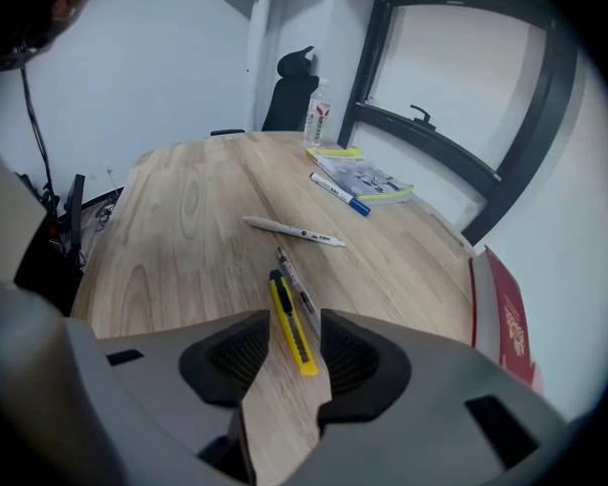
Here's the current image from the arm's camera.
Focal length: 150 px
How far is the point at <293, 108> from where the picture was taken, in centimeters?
63.0 cm.
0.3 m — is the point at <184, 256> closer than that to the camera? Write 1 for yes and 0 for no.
1
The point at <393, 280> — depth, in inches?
7.4 in.
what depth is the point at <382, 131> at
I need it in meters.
0.692 m.
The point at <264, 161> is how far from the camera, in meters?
0.341 m.
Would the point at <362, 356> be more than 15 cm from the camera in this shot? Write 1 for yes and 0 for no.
0
